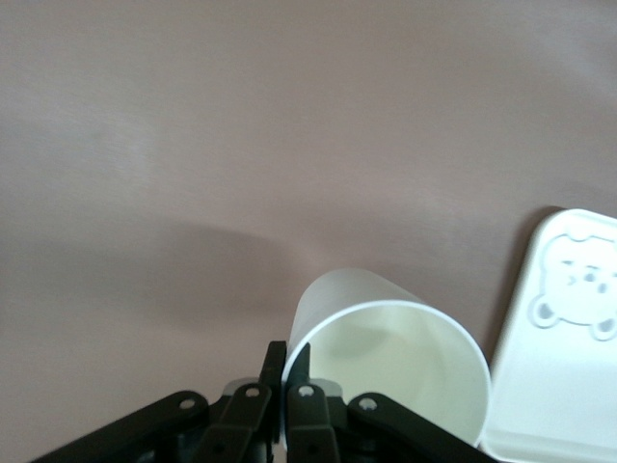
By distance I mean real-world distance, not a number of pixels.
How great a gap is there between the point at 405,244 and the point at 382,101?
110 millimetres

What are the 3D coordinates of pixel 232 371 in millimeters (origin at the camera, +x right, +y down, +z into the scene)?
(-61, 105, 287)

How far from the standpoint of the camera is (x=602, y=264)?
1.036 feet

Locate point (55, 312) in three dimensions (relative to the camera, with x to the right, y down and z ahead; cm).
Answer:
(-18.3, 5.4, 26.4)

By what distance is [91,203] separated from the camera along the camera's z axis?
25.8cm

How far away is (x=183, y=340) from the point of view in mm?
279

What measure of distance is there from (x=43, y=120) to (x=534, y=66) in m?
0.360

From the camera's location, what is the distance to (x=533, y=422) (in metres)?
0.320

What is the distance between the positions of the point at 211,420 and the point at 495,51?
0.312 meters

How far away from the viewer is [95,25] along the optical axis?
245mm

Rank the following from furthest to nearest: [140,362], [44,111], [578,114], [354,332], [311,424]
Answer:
[578,114] → [140,362] → [44,111] → [354,332] → [311,424]

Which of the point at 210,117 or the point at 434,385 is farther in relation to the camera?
the point at 210,117

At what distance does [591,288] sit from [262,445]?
0.330 m

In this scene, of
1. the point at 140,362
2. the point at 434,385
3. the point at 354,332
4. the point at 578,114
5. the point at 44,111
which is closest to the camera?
the point at 434,385

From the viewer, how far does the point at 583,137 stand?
30.2 centimetres

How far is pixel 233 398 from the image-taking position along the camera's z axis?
0.378 feet

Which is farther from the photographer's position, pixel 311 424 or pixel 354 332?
pixel 354 332

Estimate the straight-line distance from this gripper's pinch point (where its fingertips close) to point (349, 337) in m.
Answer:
0.059

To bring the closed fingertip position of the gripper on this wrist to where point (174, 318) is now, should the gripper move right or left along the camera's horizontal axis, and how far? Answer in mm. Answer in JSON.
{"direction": "left", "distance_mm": 92}

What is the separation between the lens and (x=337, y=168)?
0.279 m

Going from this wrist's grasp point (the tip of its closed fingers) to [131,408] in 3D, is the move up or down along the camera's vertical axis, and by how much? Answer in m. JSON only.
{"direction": "down", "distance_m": 0.068}

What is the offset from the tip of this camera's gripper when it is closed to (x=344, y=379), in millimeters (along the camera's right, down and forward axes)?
(28, 15, 37)

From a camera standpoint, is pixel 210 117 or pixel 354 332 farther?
pixel 210 117

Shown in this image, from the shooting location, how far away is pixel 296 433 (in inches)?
3.61

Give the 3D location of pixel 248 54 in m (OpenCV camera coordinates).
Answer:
(-0.044, -0.127, 0.260)

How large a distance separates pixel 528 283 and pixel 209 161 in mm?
272

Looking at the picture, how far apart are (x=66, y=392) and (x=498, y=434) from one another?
34.6 cm
